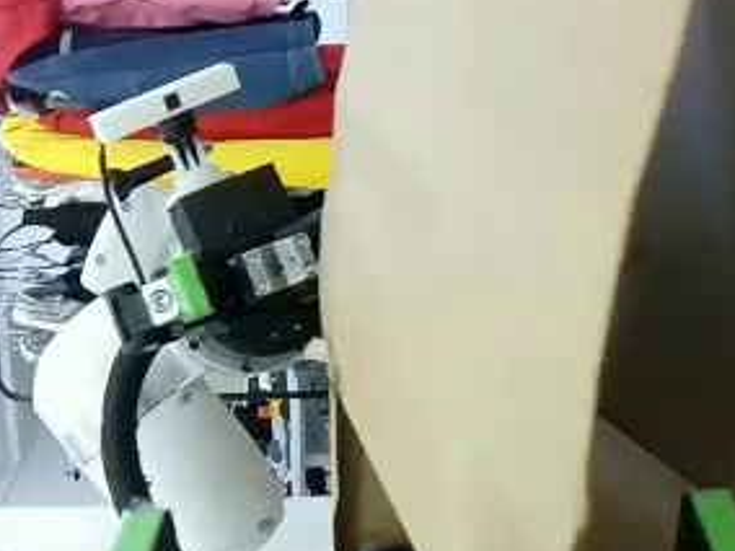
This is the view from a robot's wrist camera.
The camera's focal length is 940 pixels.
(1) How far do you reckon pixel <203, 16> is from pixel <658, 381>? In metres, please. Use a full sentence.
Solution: The actual distance between pixel <203, 16> and pixel <658, 381> is close to 1.695 m.
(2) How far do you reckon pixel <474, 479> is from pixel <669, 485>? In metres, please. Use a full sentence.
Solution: The actual distance between pixel <474, 479> and pixel <669, 485> is close to 0.093 m.
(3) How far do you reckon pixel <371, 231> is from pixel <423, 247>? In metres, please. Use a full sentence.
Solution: The actual distance between pixel <371, 231> and pixel <423, 247> is close to 0.059 m.
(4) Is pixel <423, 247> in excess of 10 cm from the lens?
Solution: yes
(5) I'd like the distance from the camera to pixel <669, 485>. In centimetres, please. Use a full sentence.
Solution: In this image, the depth of pixel <669, 485> is roughly 23.3 cm.
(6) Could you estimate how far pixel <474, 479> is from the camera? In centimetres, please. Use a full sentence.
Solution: The camera sees pixel <474, 479> at a depth of 16.4 cm.
